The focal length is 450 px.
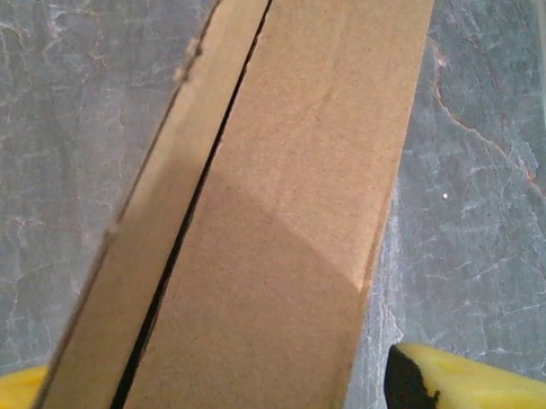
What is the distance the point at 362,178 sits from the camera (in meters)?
0.09

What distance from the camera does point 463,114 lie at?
1.011 feet

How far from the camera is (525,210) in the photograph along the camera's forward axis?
0.30 metres

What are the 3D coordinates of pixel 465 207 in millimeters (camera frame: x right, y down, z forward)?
(120, 2, 289)

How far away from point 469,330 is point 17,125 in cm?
28.8

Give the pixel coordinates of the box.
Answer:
(271, 270)

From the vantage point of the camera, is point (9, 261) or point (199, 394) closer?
point (199, 394)

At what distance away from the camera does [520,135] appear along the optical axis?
1.029 feet

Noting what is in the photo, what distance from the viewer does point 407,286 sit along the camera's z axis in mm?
267

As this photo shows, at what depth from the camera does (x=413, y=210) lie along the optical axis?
0.923 feet

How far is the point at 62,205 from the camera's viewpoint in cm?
23.5

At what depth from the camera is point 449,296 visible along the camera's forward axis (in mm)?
271

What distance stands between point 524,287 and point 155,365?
0.27 m

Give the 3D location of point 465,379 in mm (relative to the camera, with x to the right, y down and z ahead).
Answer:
(32, 29, 77)

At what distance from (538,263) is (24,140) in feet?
1.05

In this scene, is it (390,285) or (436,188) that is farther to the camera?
(436,188)

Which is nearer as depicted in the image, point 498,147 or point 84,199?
point 84,199

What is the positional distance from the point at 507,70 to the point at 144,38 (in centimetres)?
25.1
